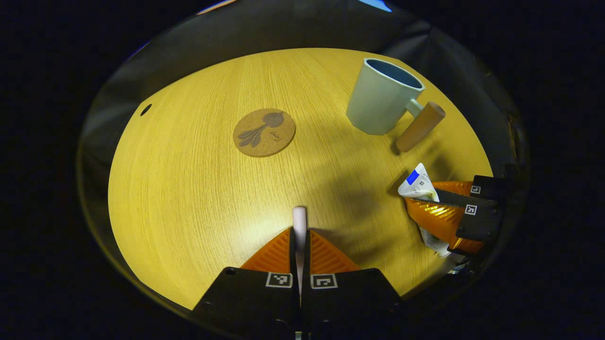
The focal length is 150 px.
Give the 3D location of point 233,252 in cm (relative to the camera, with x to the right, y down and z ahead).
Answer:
(-7.6, 10.2, 13.4)

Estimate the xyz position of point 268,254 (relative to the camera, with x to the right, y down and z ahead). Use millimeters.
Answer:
(-25, 70, 95)

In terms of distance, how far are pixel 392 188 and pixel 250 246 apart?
7.11 inches

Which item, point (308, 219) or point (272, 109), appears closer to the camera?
point (308, 219)

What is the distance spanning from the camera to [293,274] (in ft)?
0.248

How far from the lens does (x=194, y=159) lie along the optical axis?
0.561 ft

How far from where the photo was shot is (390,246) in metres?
0.137

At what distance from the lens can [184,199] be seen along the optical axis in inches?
5.95

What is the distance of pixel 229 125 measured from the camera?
189mm

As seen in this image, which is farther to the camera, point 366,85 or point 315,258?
point 366,85

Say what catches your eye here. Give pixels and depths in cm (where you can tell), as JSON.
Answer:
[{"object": "round yellow wooden table", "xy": [189, 189], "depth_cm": 15.6}, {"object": "cylindrical wooden handle", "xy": [421, 127]}, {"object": "pale pink plastic toothbrush", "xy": [299, 218], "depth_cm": 14.0}]

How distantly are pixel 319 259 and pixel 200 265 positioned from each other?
0.157m

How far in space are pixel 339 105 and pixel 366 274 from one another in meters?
0.228

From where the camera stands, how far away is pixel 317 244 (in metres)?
0.113

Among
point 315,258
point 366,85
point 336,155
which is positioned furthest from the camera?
point 336,155

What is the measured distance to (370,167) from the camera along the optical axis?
0.169 m

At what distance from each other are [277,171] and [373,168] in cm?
11.4

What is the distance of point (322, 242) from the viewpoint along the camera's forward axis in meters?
0.114
